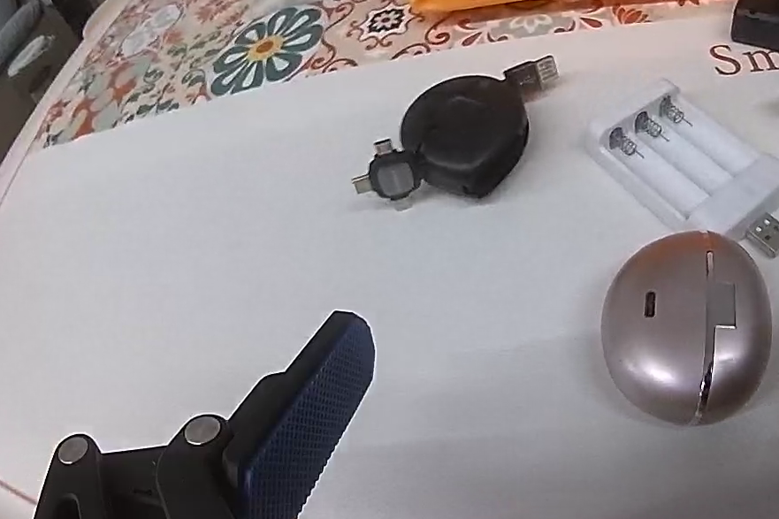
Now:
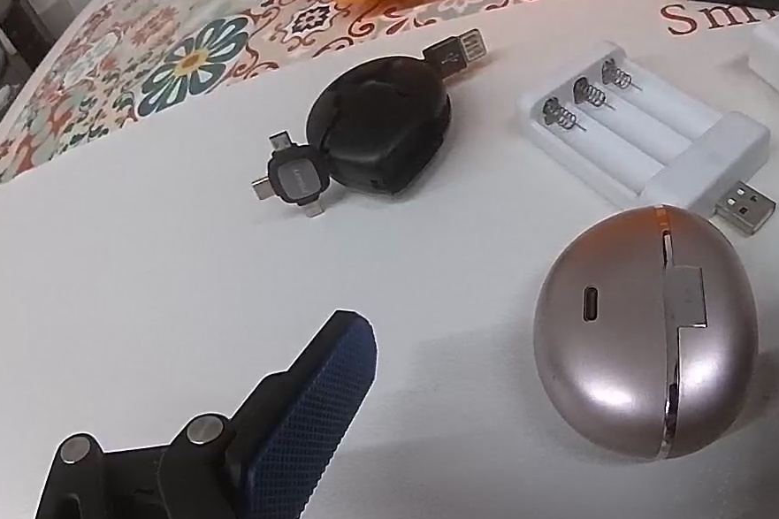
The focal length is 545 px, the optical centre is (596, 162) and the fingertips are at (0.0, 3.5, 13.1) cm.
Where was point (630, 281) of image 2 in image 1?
[679, 288]
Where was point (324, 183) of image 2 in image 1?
[416, 183]
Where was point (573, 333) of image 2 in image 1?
[633, 326]
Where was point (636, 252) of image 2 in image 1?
[684, 266]
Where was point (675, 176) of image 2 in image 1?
[717, 205]
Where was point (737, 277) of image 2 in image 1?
[759, 290]
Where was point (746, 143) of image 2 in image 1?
[775, 183]
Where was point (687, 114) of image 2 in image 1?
[728, 151]
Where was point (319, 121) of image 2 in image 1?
[414, 129]
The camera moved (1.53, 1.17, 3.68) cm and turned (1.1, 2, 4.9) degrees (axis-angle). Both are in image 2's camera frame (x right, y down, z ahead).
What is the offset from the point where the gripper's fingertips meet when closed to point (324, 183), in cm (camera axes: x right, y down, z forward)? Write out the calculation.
In image 1: (416, 183)
Lens distortion: too large to triangulate
Estimated depth ≈ 17.1 cm
Right of the camera ≈ -9.4 cm
Down from the camera ≈ 0.7 cm
From the fingertips = (right, down, depth) - fingertips = (-9.4, 0.7, 17.1) - (0.0, 3.5, 13.1) = (-9.4, -2.8, 4.0) cm
Would the fingertips close on that exact spot? no
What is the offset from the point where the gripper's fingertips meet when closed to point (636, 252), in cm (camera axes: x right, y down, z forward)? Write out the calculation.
In image 1: (684, 266)
Lens distortion: too large to triangulate
Estimated depth ≈ 12.5 cm
Right of the camera = (x - centre x) × depth / focal length = (636 - 596) × 12.5 / 545 = 0.9 cm
Down from the camera = (y - centre y) × depth / focal length = (252 - 162) × 12.5 / 545 = 2.1 cm
From the fingertips = (right, down, depth) - fingertips = (0.9, 2.1, 12.5) - (0.0, 3.5, 13.1) = (0.9, -1.4, -0.6) cm
Would the fingertips close on that exact spot? maybe
